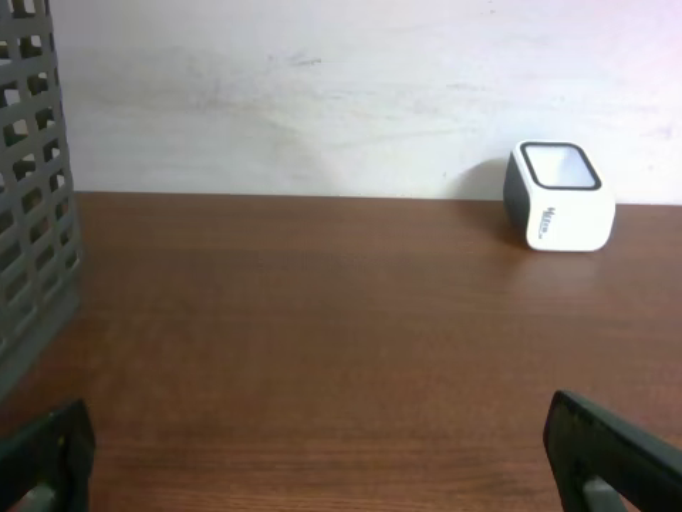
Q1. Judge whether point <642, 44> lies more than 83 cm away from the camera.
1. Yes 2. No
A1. 2.

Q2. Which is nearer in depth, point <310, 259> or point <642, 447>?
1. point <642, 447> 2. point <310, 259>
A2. 1.

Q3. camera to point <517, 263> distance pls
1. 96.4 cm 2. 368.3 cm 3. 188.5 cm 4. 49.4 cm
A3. 4.

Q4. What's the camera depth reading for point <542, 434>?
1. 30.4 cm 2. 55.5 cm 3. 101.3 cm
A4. 1.

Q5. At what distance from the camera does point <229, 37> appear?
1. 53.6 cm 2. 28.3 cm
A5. 1.

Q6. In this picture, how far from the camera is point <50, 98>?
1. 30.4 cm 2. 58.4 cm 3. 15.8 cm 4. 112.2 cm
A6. 1.

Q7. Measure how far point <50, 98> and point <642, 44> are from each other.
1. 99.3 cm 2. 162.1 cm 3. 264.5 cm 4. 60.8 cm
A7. 4.

